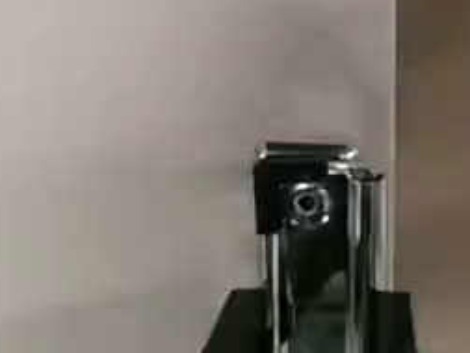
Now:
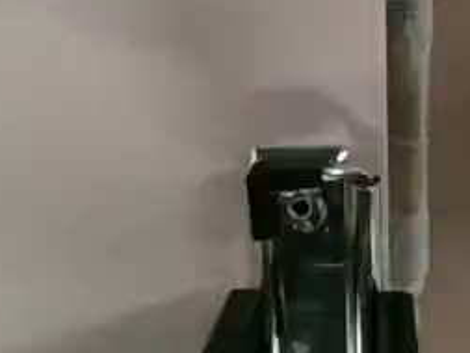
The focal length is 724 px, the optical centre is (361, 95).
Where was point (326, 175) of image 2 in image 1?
moved
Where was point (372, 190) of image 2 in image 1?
moved
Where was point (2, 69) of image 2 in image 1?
out of view
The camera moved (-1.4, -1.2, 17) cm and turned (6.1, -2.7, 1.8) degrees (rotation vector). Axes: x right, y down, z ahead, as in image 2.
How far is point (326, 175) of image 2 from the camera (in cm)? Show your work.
Match in image 1: it moved, so can't triangulate
Depth by eye ≈ 13.5 cm
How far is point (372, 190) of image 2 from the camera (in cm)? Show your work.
Match in image 1: it moved, so can't triangulate
Depth by eye ≈ 14.0 cm
